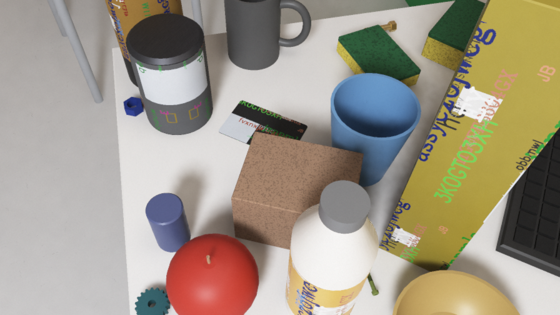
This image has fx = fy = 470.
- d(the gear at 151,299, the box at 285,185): 15.0 centimeters.
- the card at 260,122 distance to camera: 53.3 centimeters.
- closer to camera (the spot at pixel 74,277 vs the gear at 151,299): The gear at 151,299.
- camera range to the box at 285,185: 39.9 centimeters.
